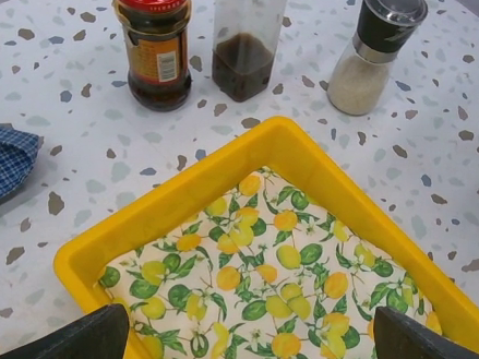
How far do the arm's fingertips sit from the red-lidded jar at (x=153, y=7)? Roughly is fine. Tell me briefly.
The fingertips are 30 centimeters from the red-lidded jar at (x=153, y=7).
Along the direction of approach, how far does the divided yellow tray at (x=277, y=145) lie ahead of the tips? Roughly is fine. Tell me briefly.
Close to 27 centimeters.
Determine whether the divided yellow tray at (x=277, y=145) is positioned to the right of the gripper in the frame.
yes
